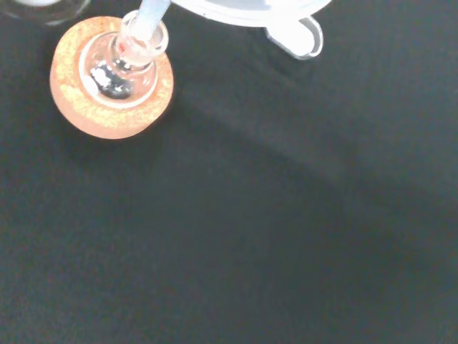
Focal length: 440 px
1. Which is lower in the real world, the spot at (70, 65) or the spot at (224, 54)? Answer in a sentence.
The one that's lower is the spot at (224, 54).
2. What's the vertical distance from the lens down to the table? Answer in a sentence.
The camera is 30.9 centimetres above the table.
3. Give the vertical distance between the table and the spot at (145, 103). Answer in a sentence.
Relative to the table, the height of the spot at (145, 103) is 3.0 centimetres.
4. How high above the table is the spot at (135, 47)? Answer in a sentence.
Measured up from the table, the spot at (135, 47) is at 8.4 centimetres.
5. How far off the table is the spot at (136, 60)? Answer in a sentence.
Relative to the table, the height of the spot at (136, 60) is 7.1 centimetres.
